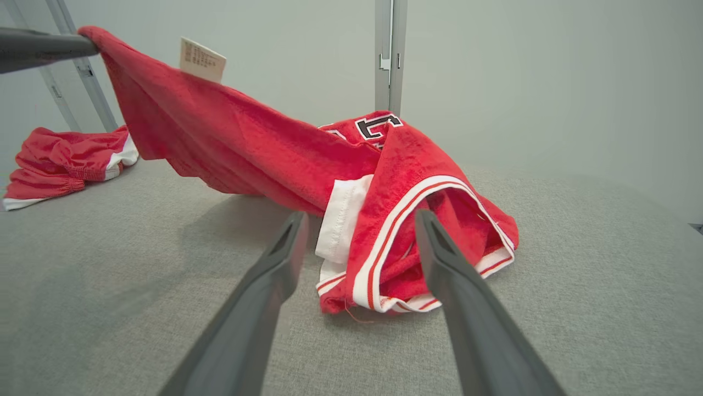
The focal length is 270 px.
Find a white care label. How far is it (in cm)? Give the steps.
Location: (201, 61)
Endpoints: (194, 75), (206, 47)
Apparent span = √((206 - 194)² + (75 - 47)²) = 30 px
Physical span ≈ 1.9 cm
Depth = focal length · physical span / apparent span = 270 · 1.9 / 30 = 17.1 cm
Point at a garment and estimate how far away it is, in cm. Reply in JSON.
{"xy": [64, 158], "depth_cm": 38.2}
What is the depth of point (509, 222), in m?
0.26
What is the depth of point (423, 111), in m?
0.73
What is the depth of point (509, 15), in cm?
58.1
